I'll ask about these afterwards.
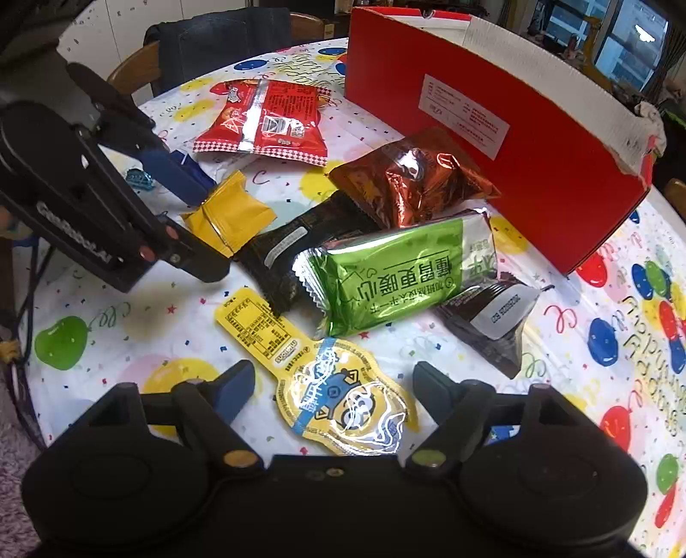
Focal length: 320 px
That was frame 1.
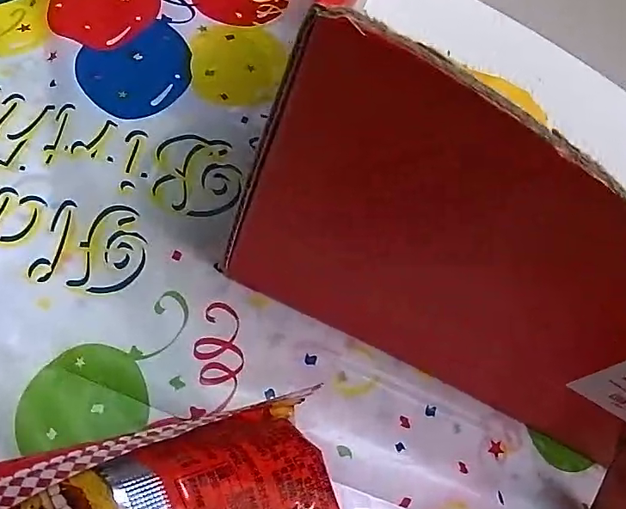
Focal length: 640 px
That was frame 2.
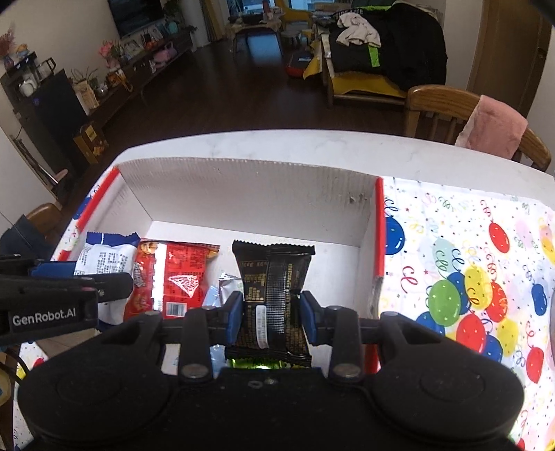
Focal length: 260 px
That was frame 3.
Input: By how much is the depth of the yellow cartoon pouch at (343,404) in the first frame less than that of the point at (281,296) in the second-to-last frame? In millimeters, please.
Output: 44 millimeters
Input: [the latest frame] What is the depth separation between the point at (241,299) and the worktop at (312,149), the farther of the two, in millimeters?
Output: 247 millimeters
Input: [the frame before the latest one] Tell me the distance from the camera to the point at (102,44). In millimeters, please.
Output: 226 millimeters
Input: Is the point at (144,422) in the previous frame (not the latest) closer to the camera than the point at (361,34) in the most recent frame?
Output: yep
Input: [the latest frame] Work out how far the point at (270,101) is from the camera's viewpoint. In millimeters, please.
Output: 1871 millimeters
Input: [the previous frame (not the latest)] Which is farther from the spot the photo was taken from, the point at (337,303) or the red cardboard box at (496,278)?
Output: the point at (337,303)
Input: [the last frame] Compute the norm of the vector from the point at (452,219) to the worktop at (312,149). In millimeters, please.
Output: 230 millimeters
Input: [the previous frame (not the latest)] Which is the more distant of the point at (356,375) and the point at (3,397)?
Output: the point at (356,375)
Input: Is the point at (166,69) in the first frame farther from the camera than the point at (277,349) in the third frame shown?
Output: yep
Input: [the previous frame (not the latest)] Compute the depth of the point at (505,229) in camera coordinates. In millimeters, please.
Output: 128 millimeters
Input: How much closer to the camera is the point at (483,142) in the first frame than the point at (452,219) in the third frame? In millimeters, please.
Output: 78 millimeters
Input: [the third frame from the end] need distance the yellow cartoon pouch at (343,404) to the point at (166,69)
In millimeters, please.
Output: 625 millimeters
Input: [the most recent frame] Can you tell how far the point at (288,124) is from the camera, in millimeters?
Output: 1653 millimeters
